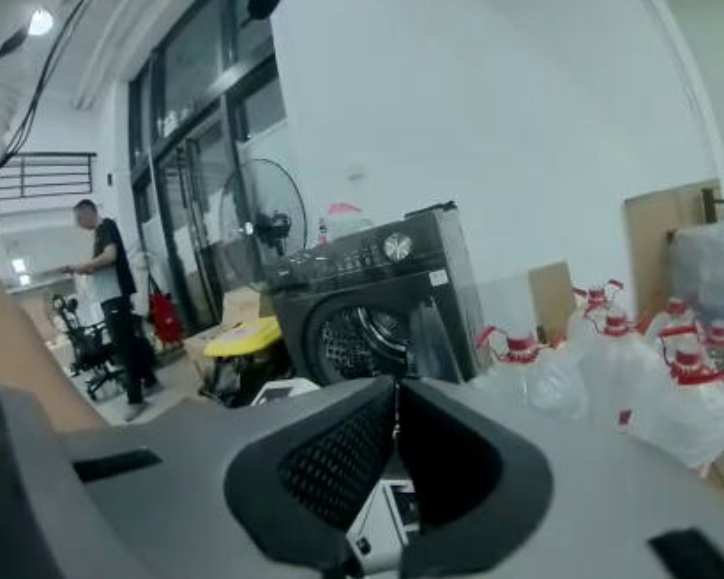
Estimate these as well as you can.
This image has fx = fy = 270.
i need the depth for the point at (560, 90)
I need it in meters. approx. 0.871 meters
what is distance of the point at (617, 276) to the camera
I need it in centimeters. approx. 102.0 centimeters
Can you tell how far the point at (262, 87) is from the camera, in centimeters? approx. 203.9 centimeters
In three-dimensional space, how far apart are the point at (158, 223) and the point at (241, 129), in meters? approx. 1.804 meters
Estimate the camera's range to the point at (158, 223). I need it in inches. approx. 120.2 inches
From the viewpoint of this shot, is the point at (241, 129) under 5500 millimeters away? yep
